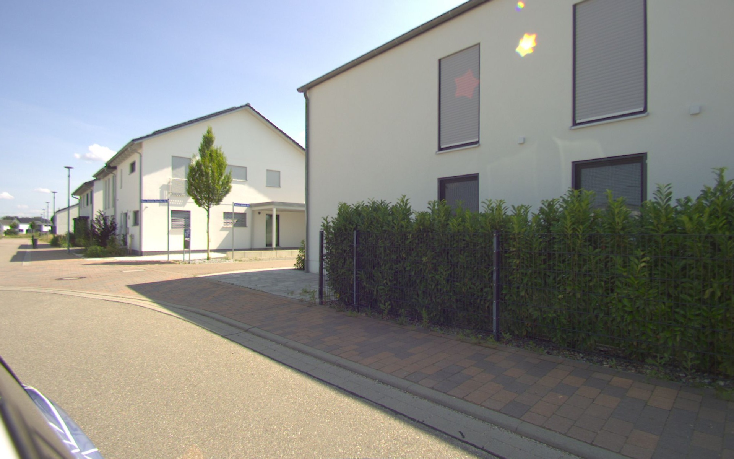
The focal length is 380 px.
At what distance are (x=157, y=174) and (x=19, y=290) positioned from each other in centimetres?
1264

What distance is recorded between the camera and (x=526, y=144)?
283 inches

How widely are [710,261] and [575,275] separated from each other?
1.09 m

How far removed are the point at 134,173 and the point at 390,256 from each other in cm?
2159

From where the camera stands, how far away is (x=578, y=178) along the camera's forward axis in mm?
6610

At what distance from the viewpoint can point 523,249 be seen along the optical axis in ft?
14.9

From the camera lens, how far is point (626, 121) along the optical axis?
19.7 ft

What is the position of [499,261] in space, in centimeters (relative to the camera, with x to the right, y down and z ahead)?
(169, 39, 466)

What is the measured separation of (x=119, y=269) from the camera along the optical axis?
1488 centimetres

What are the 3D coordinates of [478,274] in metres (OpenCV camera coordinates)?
(1.54, 0.59, 5.00)

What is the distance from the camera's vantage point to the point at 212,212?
2321 cm

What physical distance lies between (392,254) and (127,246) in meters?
23.2

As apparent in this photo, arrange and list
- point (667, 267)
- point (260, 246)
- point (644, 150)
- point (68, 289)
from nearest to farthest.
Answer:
point (667, 267) < point (644, 150) < point (68, 289) < point (260, 246)

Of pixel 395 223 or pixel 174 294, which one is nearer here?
pixel 395 223

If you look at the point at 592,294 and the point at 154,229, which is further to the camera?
the point at 154,229

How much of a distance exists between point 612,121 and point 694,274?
357 cm

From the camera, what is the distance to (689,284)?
3558 mm

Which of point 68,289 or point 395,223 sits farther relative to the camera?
point 68,289

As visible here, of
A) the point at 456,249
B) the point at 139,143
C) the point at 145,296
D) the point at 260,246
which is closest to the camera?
the point at 456,249

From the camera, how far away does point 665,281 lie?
3619mm

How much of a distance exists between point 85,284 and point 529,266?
1165 cm

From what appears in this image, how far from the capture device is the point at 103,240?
25.2 m

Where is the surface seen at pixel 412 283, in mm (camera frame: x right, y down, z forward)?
(776, 808, 5778)
